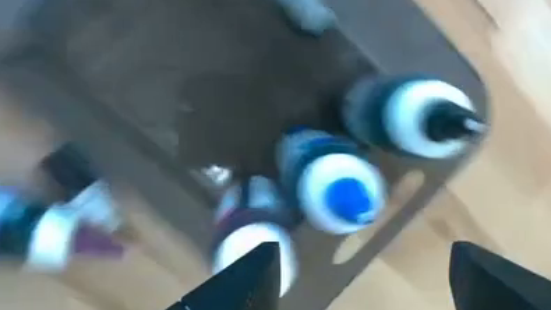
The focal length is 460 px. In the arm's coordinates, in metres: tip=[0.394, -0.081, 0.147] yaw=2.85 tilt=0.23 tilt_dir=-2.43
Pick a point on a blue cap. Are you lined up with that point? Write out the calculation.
Blue cap: at (338, 193)
Where the gripper would land: (339, 208)
Gap right in the picture ≈ -0.001 m
Gap up in the picture ≈ 0.006 m
Picture right, in the arm's axes = (cos(yaw), sin(yaw)) = (cos(2.85), sin(2.85)) = (-0.958, 0.287)
Picture up, in the arm's axes = (-sin(yaw), cos(yaw)) = (-0.287, -0.958)
Move = gap right × picture right + gap up × picture up = -0.001 × (-0.958, 0.287) + 0.006 × (-0.287, -0.958) = (-0.001, -0.006) m
New position = tip + move = (0.394, -0.081) + (-0.001, -0.006) = (0.393, -0.087) m
Length of the move = √((-0.001)² + (-0.006)²) = 0.006 m
Lined up (within 0.02 m)? 0.006 < 0.02, so yes
